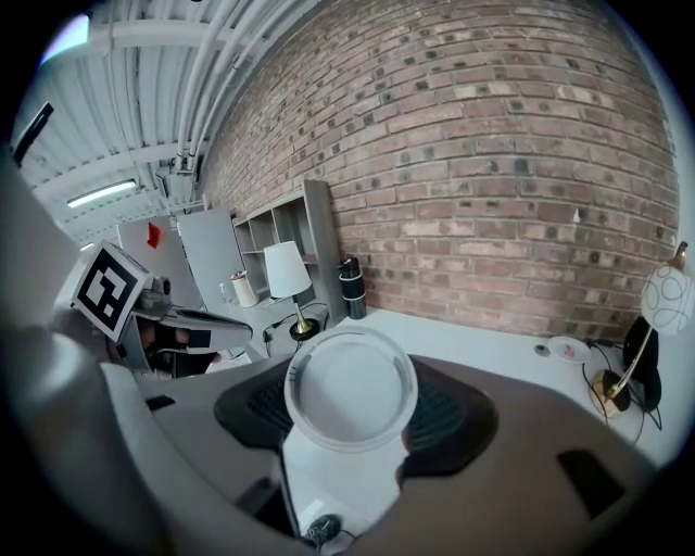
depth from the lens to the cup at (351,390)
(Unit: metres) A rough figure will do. 0.07
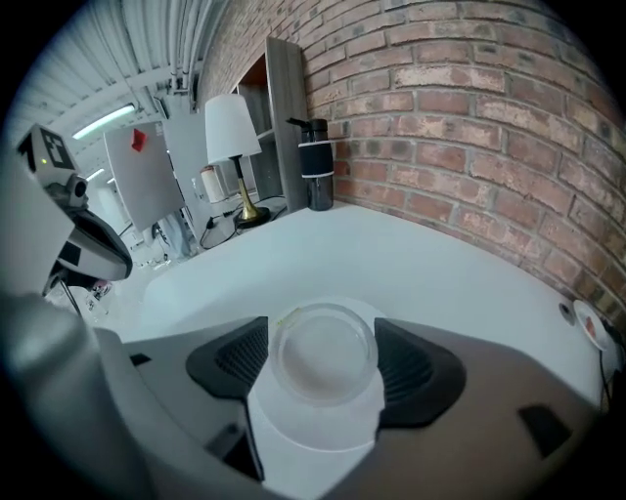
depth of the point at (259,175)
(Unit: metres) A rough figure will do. 0.61
